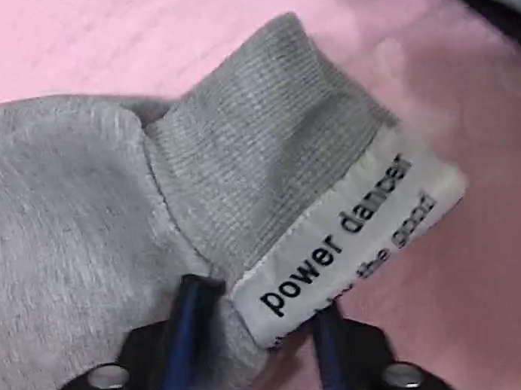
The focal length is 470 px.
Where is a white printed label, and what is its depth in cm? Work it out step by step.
Position in the image: (400, 189)
Edges: (307, 209), (374, 272)
Size in the image = √((374 − 307)² + (272 − 209)²) = 92 px
Actual size ≈ 2.1 cm
Distance = focal length × actual size ÷ size in the image = 470 × 2.1 ÷ 92 = 10.7 cm
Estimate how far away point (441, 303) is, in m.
0.112
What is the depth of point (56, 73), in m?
0.169
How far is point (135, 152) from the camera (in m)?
0.140
